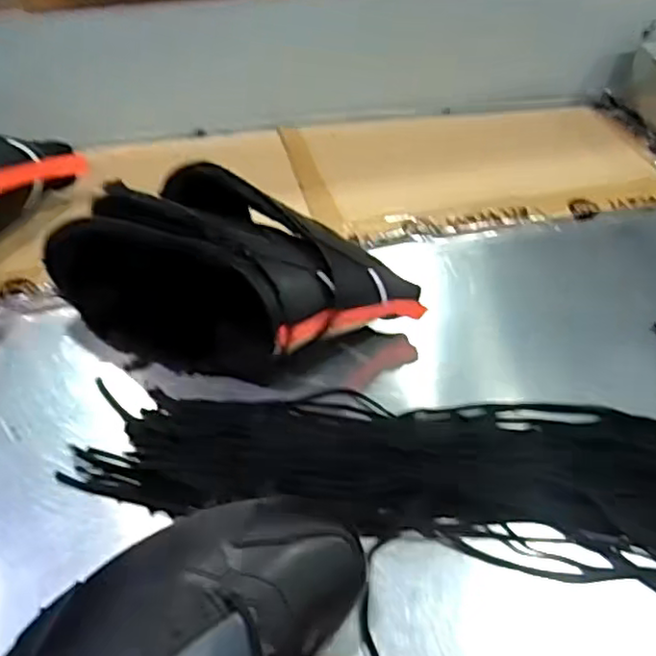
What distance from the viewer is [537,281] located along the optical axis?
0.660 metres

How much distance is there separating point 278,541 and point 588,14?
2.648ft

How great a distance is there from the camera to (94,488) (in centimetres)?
47.5

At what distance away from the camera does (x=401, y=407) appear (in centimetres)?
53.2

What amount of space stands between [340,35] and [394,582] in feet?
2.485

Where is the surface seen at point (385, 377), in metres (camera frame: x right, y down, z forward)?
(0.049, 0.042, 0.557)

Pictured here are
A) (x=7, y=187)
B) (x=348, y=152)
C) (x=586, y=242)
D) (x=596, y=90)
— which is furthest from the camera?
(x=596, y=90)

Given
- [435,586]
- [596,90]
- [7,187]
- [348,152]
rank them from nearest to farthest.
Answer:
1. [435,586]
2. [7,187]
3. [348,152]
4. [596,90]

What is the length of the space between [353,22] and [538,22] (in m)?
0.250

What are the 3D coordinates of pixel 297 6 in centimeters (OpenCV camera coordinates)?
(-4.2, -44.3, 89.9)

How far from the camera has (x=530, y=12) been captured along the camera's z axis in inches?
34.43

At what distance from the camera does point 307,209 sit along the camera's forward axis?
0.685 metres

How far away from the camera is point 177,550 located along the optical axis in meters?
0.352

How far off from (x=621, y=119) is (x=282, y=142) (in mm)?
438

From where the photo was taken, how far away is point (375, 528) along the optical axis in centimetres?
46.3

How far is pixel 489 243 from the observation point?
0.663 m

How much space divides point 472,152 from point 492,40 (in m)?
0.225

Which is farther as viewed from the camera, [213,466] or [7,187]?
[7,187]

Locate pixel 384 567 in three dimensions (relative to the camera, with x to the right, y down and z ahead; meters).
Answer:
(0.039, 0.166, 0.452)

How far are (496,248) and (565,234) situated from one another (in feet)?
0.282

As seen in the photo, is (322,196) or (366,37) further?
(366,37)

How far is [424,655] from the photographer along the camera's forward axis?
0.423 metres

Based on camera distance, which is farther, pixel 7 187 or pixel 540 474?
pixel 7 187
